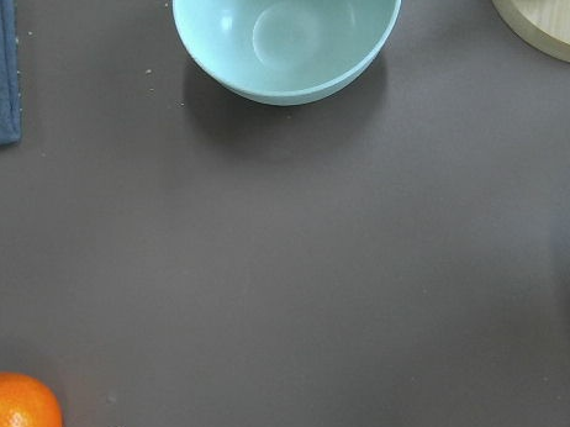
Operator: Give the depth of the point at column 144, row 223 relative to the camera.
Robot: about 375 mm
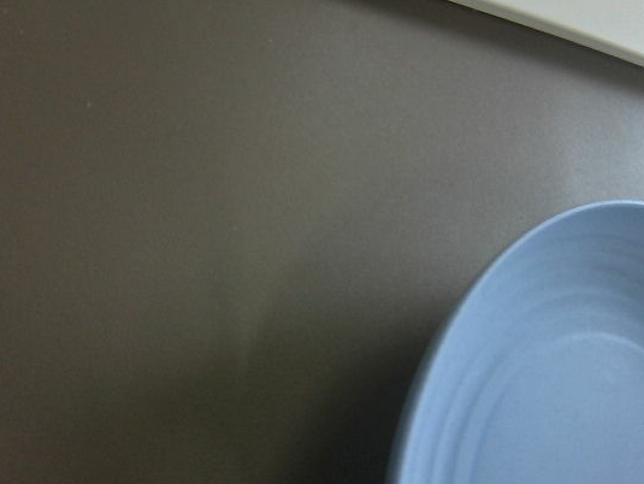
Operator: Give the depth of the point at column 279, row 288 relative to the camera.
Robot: about 190 mm
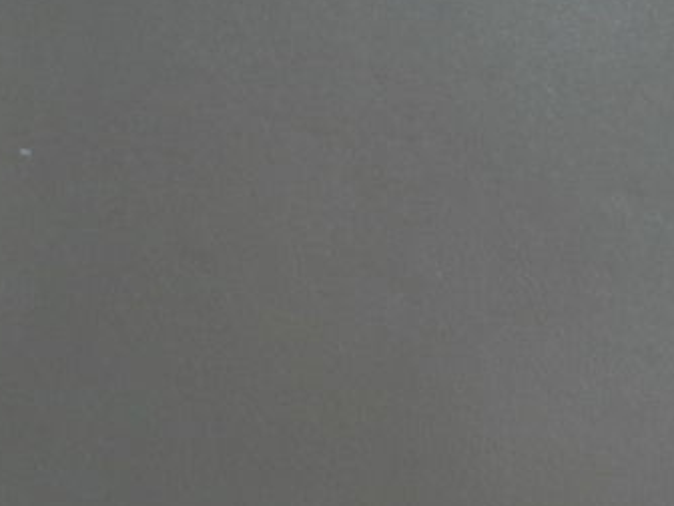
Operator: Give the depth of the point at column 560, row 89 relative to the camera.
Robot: about 190 mm
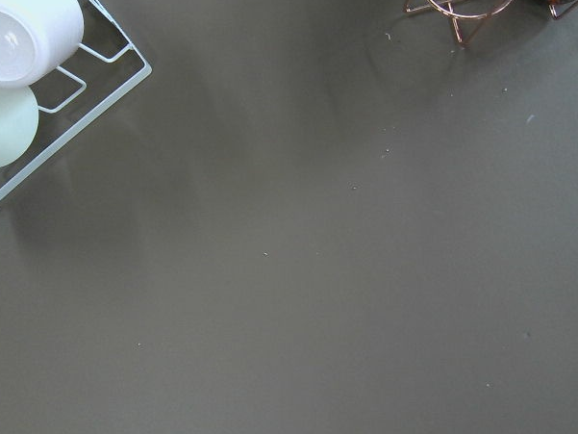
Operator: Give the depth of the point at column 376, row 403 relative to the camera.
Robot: about 415 mm
